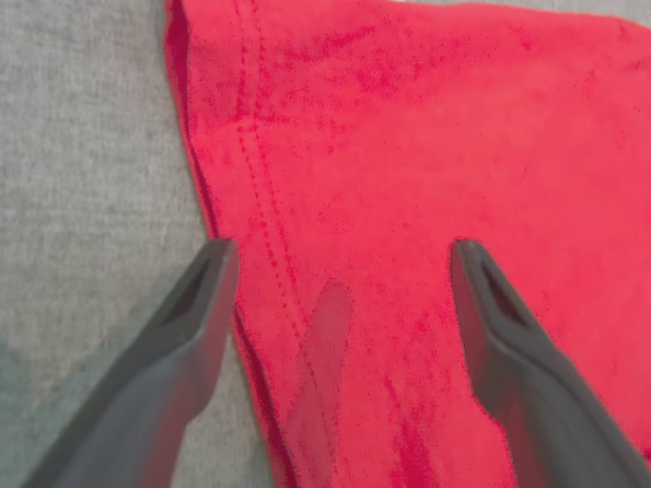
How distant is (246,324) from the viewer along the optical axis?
0.12m

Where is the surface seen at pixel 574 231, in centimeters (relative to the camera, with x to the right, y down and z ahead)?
(8.8, -0.5, 18.8)

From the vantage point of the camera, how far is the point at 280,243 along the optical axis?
129 mm

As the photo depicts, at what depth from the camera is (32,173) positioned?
0.343 ft

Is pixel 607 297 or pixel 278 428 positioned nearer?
pixel 278 428

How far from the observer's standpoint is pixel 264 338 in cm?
12.3

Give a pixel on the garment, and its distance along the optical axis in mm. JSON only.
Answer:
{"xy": [555, 134], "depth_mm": 190}

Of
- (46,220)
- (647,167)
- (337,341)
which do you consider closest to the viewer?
(46,220)

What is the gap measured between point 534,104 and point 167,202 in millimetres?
134

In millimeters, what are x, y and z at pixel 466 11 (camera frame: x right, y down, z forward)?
(45, -74, 167)

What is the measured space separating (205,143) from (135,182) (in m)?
0.02

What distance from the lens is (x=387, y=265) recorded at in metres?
0.14

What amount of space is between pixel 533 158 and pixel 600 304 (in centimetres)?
5.8

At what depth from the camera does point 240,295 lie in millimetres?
122

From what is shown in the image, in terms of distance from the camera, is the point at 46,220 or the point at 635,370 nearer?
the point at 46,220

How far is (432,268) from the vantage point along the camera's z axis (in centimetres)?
15.1

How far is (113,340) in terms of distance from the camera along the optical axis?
10.8 centimetres

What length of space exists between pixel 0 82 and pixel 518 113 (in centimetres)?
15.2
